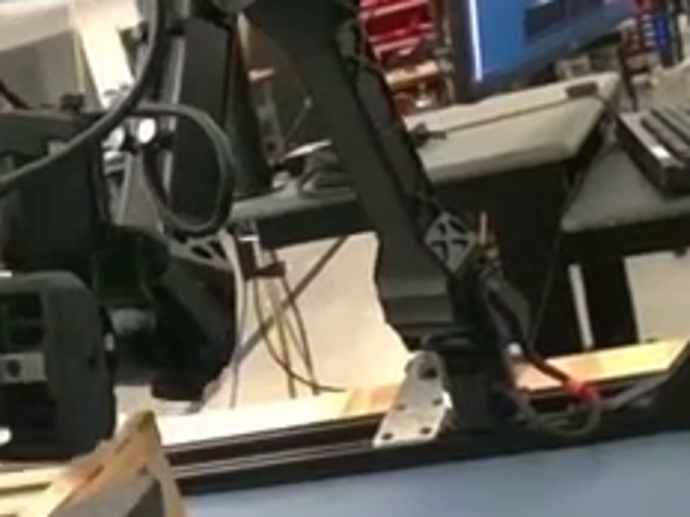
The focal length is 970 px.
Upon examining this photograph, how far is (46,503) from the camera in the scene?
401mm

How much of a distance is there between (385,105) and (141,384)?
250mm

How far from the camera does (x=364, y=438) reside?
0.774 metres

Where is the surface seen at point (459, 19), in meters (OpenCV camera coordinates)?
(0.110, -0.227, 0.948)

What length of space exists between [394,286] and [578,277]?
1.997 feet

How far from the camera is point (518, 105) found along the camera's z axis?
4.857 ft

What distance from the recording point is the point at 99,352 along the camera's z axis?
335mm

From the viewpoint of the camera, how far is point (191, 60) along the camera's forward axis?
51.1 cm

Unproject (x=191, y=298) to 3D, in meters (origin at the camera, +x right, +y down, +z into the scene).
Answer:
(-0.072, 0.020, 0.457)

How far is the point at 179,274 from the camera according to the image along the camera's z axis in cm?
45.7

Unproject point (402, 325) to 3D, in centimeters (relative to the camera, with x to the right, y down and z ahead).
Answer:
(4.1, 4.8, 67.7)

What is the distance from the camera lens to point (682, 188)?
108.1cm

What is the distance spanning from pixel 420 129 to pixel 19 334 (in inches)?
43.77

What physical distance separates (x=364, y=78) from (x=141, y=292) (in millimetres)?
223

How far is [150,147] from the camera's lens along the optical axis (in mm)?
484

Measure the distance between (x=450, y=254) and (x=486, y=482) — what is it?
0.166 metres

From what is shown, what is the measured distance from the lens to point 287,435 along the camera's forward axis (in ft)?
2.687
